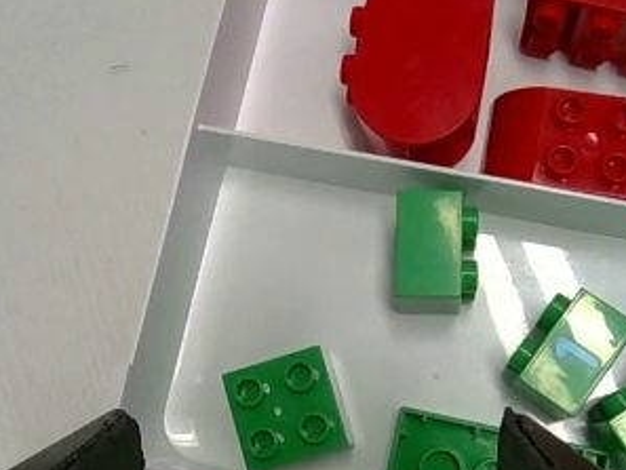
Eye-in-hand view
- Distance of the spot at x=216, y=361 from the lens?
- It's 10.7 inches away.
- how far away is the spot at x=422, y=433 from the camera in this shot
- It's about 9.7 inches away.
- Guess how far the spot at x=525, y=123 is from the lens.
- About 10.1 inches from the camera.
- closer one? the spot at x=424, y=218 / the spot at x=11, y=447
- Closer: the spot at x=424, y=218
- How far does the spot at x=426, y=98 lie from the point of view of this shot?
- The spot at x=426, y=98 sits about 9.8 inches away.
